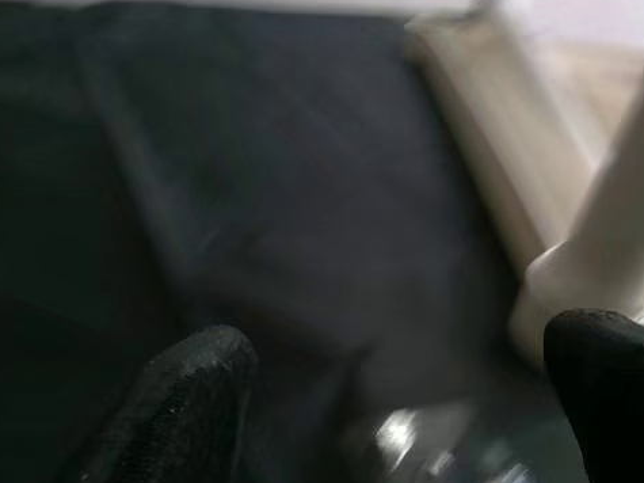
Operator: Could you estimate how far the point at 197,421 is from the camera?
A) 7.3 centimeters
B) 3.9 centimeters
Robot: A) 7.3 centimeters
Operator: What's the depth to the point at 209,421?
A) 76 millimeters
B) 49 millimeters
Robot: A) 76 millimeters
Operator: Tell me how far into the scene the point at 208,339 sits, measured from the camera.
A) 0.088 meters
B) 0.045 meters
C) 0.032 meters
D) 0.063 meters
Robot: A) 0.088 meters
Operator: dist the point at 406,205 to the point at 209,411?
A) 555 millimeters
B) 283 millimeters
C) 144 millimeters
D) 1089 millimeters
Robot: B) 283 millimeters
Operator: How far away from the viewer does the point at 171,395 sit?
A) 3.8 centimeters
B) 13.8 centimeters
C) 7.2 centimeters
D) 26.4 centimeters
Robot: C) 7.2 centimeters
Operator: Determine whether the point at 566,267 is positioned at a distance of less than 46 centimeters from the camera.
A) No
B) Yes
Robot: B) Yes
